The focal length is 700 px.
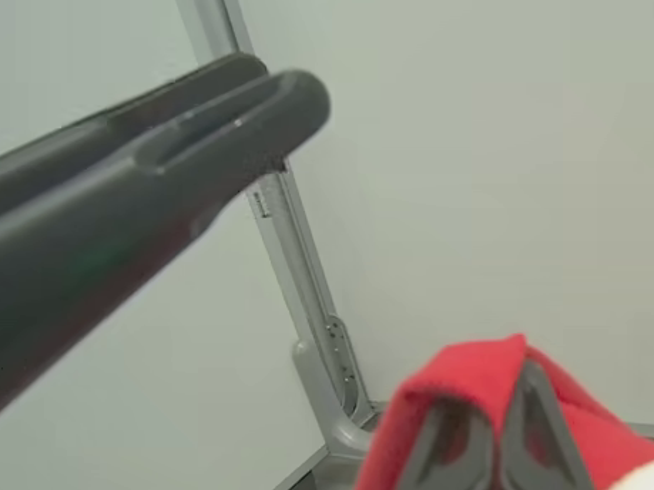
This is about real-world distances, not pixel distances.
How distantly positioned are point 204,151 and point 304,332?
0.917 meters

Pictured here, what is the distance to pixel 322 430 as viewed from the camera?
1048 mm

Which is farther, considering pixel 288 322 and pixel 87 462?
pixel 288 322

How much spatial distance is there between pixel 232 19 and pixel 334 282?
15.59 inches

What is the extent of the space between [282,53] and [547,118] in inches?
15.49

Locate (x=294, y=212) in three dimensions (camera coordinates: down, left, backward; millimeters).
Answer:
(-45, 46, -1083)

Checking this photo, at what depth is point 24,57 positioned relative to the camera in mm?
792

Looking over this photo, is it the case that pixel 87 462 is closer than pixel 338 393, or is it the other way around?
pixel 87 462

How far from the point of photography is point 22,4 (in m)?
0.793

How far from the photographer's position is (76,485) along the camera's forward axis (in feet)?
2.594

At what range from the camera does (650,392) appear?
82.2 cm

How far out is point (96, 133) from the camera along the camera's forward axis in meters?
0.169

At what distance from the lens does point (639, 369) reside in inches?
32.38

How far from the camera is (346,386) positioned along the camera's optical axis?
1.138 metres

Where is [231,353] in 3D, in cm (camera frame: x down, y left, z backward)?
(14.5, 12.2, -94.4)

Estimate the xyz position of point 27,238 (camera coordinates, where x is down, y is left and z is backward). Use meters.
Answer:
(0.000, 0.047, -0.123)

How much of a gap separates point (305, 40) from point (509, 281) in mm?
419

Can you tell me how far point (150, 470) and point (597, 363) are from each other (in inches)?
22.35

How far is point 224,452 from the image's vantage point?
36.55 inches

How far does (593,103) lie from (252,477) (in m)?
0.650

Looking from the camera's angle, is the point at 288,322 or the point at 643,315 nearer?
the point at 643,315
